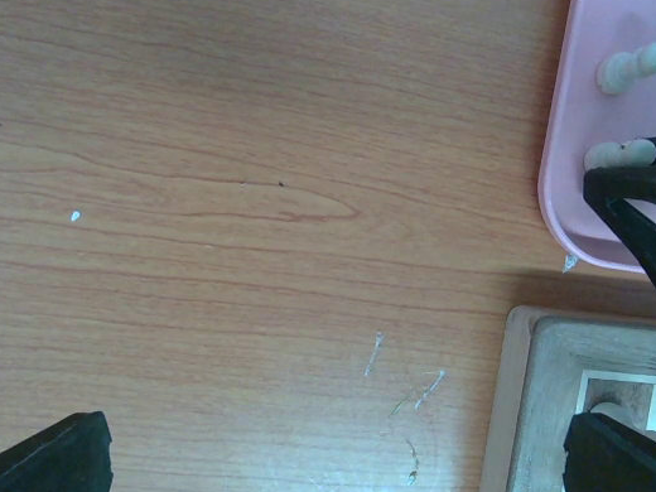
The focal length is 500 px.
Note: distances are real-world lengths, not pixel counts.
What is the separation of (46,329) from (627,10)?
270 mm

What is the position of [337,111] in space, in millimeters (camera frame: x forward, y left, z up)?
(198, -4, 53)

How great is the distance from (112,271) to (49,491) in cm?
12.5

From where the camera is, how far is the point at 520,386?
19.4cm

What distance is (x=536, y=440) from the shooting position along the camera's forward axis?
19.0 cm

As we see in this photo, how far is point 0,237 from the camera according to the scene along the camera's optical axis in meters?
0.18

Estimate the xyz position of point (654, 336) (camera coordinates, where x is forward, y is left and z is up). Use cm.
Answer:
(19.4, -13.2, -3.6)

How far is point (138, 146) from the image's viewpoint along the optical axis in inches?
7.43

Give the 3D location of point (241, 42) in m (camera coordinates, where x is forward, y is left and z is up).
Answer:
(0.192, 0.033, 0.078)

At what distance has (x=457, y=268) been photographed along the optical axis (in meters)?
0.21

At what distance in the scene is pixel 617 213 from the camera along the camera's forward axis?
7.48 inches

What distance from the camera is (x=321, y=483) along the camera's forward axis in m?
0.20

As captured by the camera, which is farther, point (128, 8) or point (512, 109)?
point (512, 109)

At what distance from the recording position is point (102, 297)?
190mm

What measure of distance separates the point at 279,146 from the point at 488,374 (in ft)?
0.43

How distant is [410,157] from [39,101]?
0.14 m

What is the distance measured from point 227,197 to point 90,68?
2.69 inches

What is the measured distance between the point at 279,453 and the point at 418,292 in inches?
3.50

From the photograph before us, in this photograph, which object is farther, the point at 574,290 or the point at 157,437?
the point at 574,290

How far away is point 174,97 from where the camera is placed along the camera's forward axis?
0.19 m
